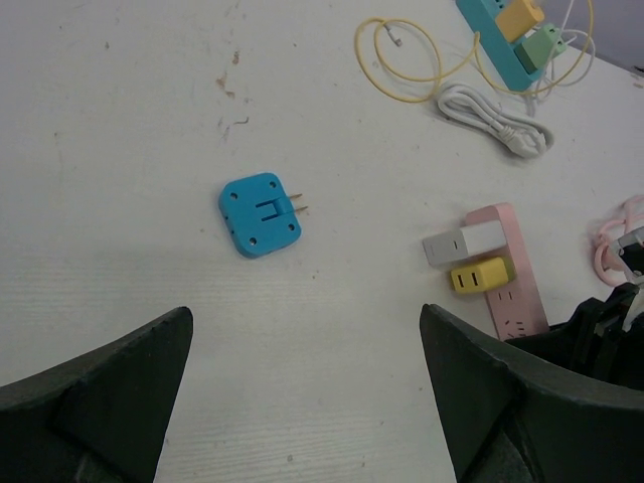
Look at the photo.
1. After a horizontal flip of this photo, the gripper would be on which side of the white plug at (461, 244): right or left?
right
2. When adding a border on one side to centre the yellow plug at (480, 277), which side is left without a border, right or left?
left
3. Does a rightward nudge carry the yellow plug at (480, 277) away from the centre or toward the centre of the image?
away from the centre
